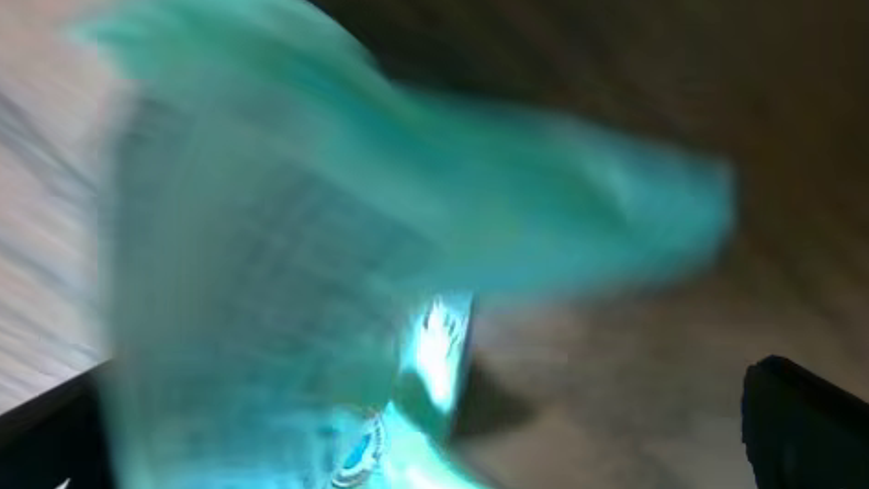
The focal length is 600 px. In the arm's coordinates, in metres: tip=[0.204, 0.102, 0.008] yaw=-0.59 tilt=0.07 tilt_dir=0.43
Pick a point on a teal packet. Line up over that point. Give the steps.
Teal packet: pixel (337, 201)
Spot straight below the gripper: (446, 311)
Gap right in the picture ≈ -0.018 m
Gap up in the picture ≈ 0.025 m
Picture right, in the arm's axes = (cos(yaw), sin(yaw)) = (cos(-0.59), sin(-0.59)) = (0.831, -0.556)
Picture up, in the arm's axes = (-sin(yaw), cos(yaw)) = (0.556, 0.831)
Move = gap right * picture right + gap up * picture up = -0.018 * (0.831, -0.556) + 0.025 * (0.556, 0.831) = (-0.001, 0.031) m
Target = tip + move = (0.204, 0.102) + (-0.001, 0.031) = (0.203, 0.133) m
Length of the move = sqrt((-0.001)^2 + 0.031^2) = 0.031 m
Lined up to begin with (within 0.02 m)? 0.031 >= 0.02, so no
